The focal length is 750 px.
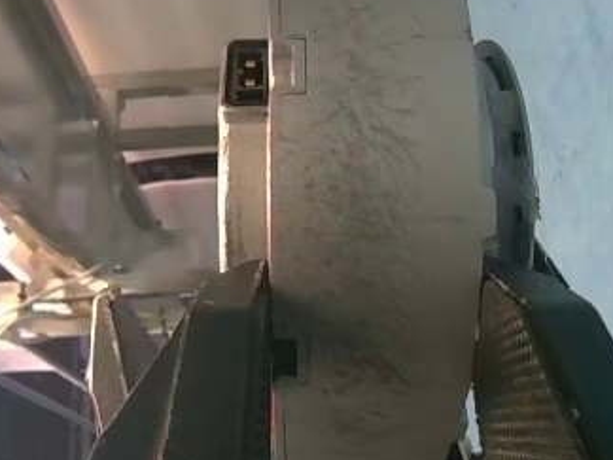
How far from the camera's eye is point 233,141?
0.110 m

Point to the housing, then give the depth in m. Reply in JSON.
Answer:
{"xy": [366, 199], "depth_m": 0.089}

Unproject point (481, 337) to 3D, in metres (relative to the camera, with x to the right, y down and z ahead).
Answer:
(0.021, 0.013, 0.091)

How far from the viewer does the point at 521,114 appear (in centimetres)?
11.1

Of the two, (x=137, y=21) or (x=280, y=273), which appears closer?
(x=280, y=273)

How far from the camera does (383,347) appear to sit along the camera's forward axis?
9.4 centimetres

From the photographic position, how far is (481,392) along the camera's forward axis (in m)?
0.092

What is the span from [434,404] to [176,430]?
0.143 ft

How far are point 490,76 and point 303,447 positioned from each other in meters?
0.060

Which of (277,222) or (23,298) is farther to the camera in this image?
(23,298)

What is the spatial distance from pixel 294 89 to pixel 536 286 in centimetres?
3.7

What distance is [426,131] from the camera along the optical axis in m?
0.091

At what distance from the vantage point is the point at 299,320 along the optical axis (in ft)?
0.300

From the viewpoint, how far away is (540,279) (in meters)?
0.084

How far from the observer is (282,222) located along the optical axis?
89 mm

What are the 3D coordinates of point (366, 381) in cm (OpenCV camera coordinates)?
(0.8, 1.9, 9.6)

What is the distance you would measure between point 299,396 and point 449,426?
0.072ft

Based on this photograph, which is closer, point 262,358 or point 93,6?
point 262,358
